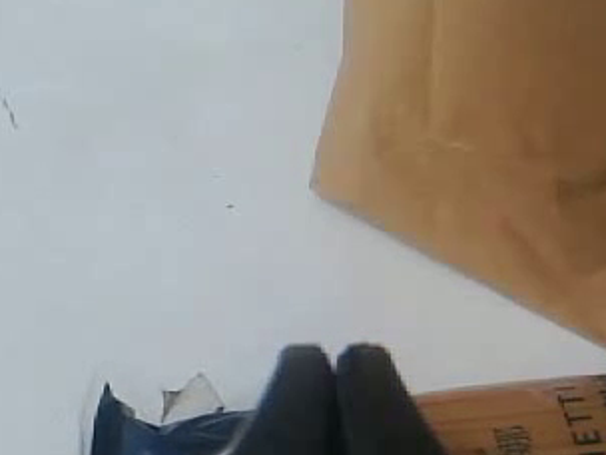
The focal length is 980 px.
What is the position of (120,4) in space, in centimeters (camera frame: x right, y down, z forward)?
(-10.7, -13.0, 56.9)

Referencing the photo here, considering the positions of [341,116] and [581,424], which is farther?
[341,116]

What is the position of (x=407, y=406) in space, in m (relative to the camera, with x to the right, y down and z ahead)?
(0.011, 0.018, 0.101)

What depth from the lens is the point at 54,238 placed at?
405mm

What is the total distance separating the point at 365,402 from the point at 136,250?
12.00 inches

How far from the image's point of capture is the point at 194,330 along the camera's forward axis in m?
0.36

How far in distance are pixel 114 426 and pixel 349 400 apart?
0.20 m

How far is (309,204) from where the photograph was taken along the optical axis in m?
0.41

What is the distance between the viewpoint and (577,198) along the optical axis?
31.4cm

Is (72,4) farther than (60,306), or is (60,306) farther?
(72,4)

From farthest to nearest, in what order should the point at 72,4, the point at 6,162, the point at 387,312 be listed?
the point at 72,4 → the point at 6,162 → the point at 387,312

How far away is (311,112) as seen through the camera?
1.531 feet

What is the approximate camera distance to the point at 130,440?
0.29 metres

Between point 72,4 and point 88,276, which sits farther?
point 72,4

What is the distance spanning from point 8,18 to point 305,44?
0.18 m

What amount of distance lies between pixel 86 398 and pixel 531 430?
0.15m

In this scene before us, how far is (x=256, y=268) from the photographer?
0.38m

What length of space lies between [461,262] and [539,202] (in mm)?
51

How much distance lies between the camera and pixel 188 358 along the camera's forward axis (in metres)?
0.35

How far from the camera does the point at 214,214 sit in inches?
16.18

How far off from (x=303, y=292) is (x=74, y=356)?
0.09m

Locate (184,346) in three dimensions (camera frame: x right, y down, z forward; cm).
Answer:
(-4.2, 4.2, 35.3)

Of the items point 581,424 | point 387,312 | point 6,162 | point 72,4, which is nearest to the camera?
point 581,424
